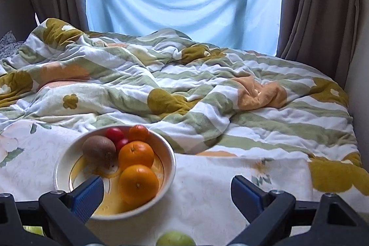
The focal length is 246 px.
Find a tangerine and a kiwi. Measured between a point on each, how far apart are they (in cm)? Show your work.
Tangerine: pixel (139, 133), depth ≈ 41.0 cm
Kiwi: pixel (98, 148), depth ≈ 39.3 cm
Difference in the image plane ≈ 7.0 cm
Depth difference = 41.0 - 39.3 = 1.7 cm
Total distance = √(difference in the image plane² + depth difference²) = √(7.0² + 1.7²) = 7.2 cm
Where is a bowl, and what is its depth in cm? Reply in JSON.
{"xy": [167, 168], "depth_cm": 38.5}
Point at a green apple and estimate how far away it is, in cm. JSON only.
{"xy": [175, 238], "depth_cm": 26.6}
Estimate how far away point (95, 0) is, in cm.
153.5
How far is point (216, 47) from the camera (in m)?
1.250
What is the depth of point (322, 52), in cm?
113.2
